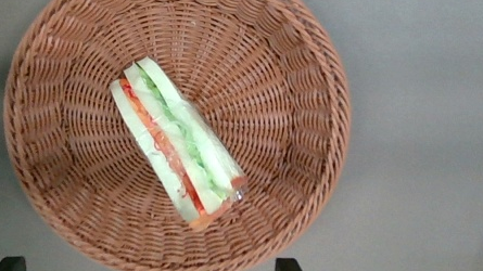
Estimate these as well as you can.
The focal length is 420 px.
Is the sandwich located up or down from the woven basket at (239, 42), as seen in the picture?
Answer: down
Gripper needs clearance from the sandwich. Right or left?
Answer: left
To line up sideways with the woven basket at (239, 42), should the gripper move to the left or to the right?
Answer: right
